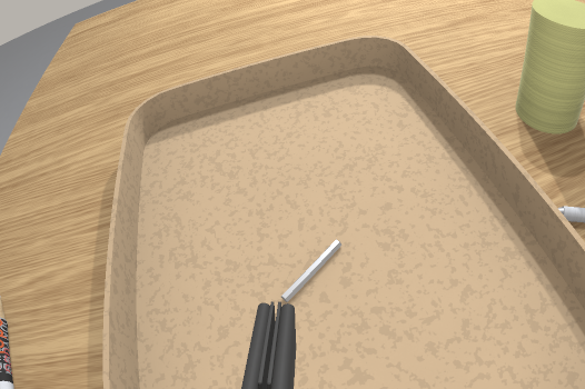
<question>How far in front of the end effector tip, along its axis, is the driver bit?
(A) 14.8 cm (B) 10.2 cm (C) 7.0 cm (D) 21.6 cm</question>
<answer>C</answer>
<question>How far left/right must the TCP travel to sit in line with the tray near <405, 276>?
(A) 4.8 cm left (B) 4.8 cm right</question>
<answer>B</answer>
<question>I want to know the distance between the gripper fingertips and the pen near <2, 360>.
(A) 17.0 cm (B) 32.8 cm</question>
<answer>A</answer>
<question>how far do the fingers have to go forward to get to the tray
(A) 3.3 cm (B) 6.5 cm</question>
<answer>B</answer>
<question>Forward distance along the approach axis, fingertips to the cylinder?
(A) 25.2 cm (B) 55.1 cm (C) 5.3 cm (D) 11.5 cm</question>
<answer>D</answer>
